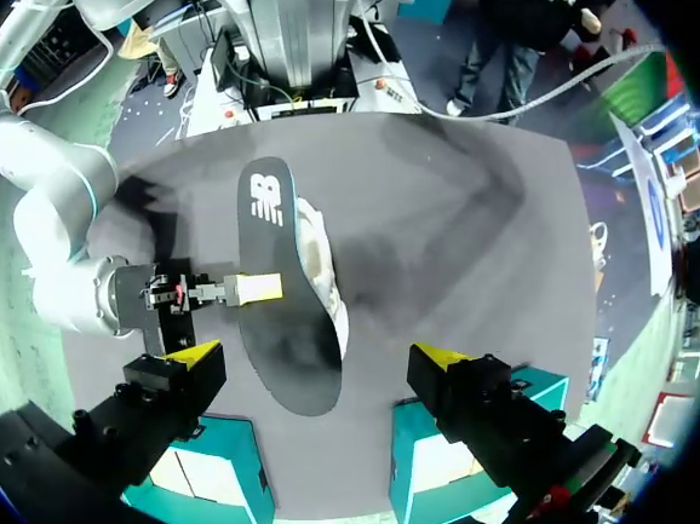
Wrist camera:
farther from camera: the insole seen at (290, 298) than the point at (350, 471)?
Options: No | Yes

No

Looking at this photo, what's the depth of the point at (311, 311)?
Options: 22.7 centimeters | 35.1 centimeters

22.7 centimeters

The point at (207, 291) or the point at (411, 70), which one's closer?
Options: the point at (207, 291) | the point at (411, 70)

the point at (207, 291)

